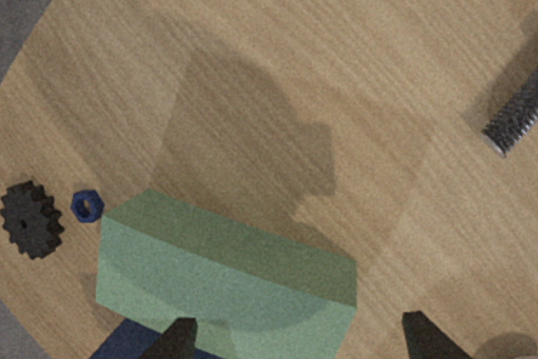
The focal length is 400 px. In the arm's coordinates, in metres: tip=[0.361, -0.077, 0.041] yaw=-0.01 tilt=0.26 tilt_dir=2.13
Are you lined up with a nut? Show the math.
Nut: at (82, 209)
Spot straight below the gripper: (318, 237)
Offset right in the image ~ -0.124 m
Offset up in the image ~ 0.009 m
Image right, in the arm's axes = (cos(yaw), sin(yaw)) = (cos(-0.01), sin(-0.01)) = (1.000, -0.010)
Image up, in the arm's axes = (-sin(yaw), cos(yaw)) = (0.010, 1.000)
Move = offset right * image right + offset up * image up = -0.124 * (1.000, -0.010) + 0.009 * (0.010, 1.000) = (-0.124, 0.010) m
Target = tip + move = (0.361, -0.077) + (-0.124, 0.010) = (0.237, -0.067) m
Distance to move = sqrt((-0.124)**2 + 0.010**2) = 0.124 m
Lined up (within 0.02 m)? 0.124 >= 0.02, so no
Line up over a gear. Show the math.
Gear: at (32, 219)
Spot straight below the gripper: (318, 237)
Offset right in the image ~ -0.157 m
Offset up in the image ~ 0.002 m
Image right, in the arm's axes = (cos(yaw), sin(yaw)) = (cos(-0.01), sin(-0.01)) = (1.000, -0.010)
Image up, in the arm's axes = (-sin(yaw), cos(yaw)) = (0.010, 1.000)
Move = offset right * image right + offset up * image up = -0.157 * (1.000, -0.010) + 0.002 * (0.010, 1.000) = (-0.157, 0.004) m
Target = tip + move = (0.361, -0.077) + (-0.157, 0.004) = (0.204, -0.073) m
Distance to move = sqrt((-0.157)**2 + 0.004**2) = 0.157 m
Lined up to begin with (within 0.02 m)? 0.157 >= 0.02, so no
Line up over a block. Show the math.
Block: at (226, 285)
Spot straight below the gripper: (318, 237)
Offset right in the image ~ -0.031 m
Offset up in the image ~ -0.003 m
Image right, in the arm's axes = (cos(yaw), sin(yaw)) = (cos(-0.01), sin(-0.01)) = (1.000, -0.010)
Image up, in the arm's axes = (-sin(yaw), cos(yaw)) = (0.010, 1.000)
Move = offset right * image right + offset up * image up = -0.031 * (1.000, -0.010) + (-0.003) * (0.010, 1.000) = (-0.031, -0.003) m
Target = tip + move = (0.361, -0.077) + (-0.031, -0.003) = (0.330, -0.080) m
Distance to move = sqrt((-0.031)**2 + (-0.003)**2) = 0.031 m
Lined up to begin with (within 0.02 m)? 0.031 >= 0.02, so no
